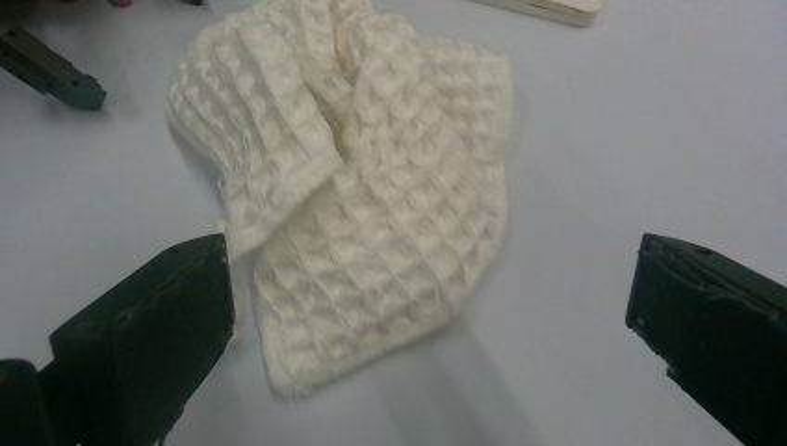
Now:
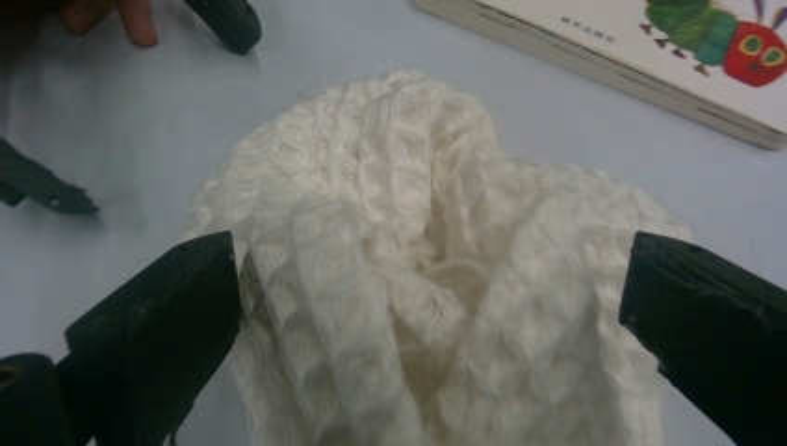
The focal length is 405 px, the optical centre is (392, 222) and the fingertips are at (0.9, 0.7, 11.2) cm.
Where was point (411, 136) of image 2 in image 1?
[316, 9]
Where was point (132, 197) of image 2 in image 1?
[127, 98]
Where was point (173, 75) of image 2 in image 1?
[147, 21]
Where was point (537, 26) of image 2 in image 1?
out of view
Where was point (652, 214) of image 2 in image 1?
[485, 53]
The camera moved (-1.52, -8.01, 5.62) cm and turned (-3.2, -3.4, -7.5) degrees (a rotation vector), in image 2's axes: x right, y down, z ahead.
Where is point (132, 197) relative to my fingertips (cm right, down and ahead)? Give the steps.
Match in image 1: (127, 98)
Lens distortion: small
Corrected for the turn = (127, 98) rotated by (3.2, 3.4, 7.5) degrees = (174, 46)
Disparity in y = 46 - 197 = -151 px
Pixels from centre = 46 - 222 = -176 px
Depth = (focal length * move down - pixels from centre * move ahead) / disparity = (405 * (-8.01) - (-176) * 5.62) / (-151) = (-3244.05 - (-989.12)) / (-151) = -2254.93 / (-151) = 14.9 cm
Right of the camera = (x - centre x) * depth / focal length = (132 - 392) * 14.9 / 405 = -9.6 cm
Down from the camera = (y - centre y) * depth / focal length = (197 - 222) * 14.9 / 405 = -0.9 cm
Offset = (right, down, depth) - fingertips = (-9.6, -0.9, 14.9) - (0.9, 0.7, 11.2) = (-10.5, -1.6, 3.7) cm
Would the fingertips close on that exact spot? no
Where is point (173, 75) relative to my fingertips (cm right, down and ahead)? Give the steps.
Match in image 1: (147, 21)
Lens distortion: small
Corrected for the turn = (147, 21) rotated by (3.2, 3.4, 7.5) degrees = (201, -30)
Disparity in y = -30 - 75 = -105 px
Pixels from centre = -30 - 222 = -252 px
Depth = (focal length * move down - pixels from centre * move ahead) / disparity = (405 * (-8.01) - (-252) * 5.62) / (-105) = (-3244.05 - (-1416.24)) / (-105) = -1827.81 / (-105) = 17.4 cm
Right of the camera = (x - centre x) * depth / focal length = (173 - 392) * 17.4 / 405 = -9.4 cm
Down from the camera = (y - centre y) * depth / focal length = (75 - 222) * 17.4 / 405 = -6.3 cm
Offset = (right, down, depth) - fingertips = (-9.4, -6.3, 17.4) - (0.9, 0.7, 11.2) = (-10.3, -7.0, 6.2) cm
Would the fingertips close on that exact spot? no
